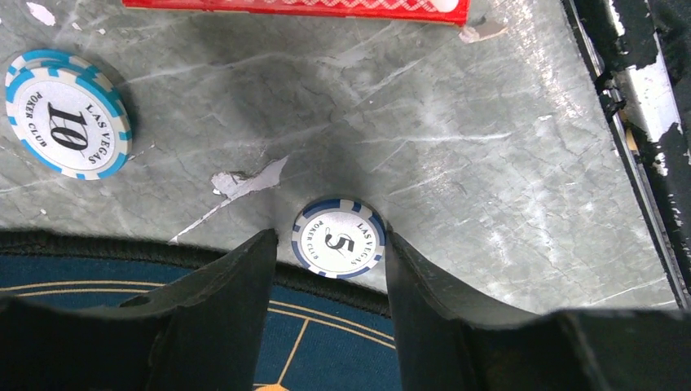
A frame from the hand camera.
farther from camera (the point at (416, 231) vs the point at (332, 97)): point at (416, 231)
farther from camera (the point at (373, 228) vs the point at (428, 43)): point at (373, 228)
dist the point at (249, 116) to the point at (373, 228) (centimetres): 6.5
